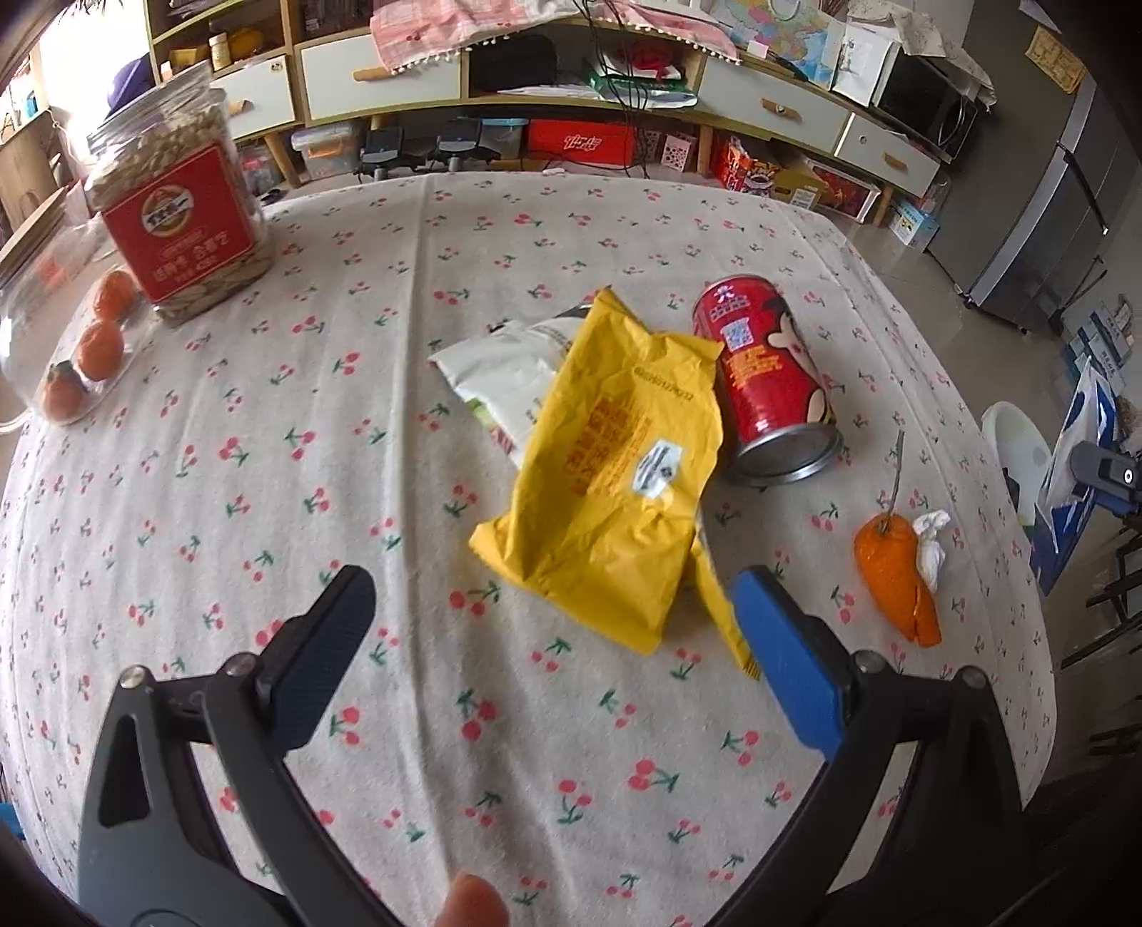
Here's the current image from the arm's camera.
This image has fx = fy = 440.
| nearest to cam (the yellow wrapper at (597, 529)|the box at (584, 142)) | The yellow wrapper |
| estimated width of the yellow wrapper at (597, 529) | 62 millimeters |
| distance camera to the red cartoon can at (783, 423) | 143 millimeters |
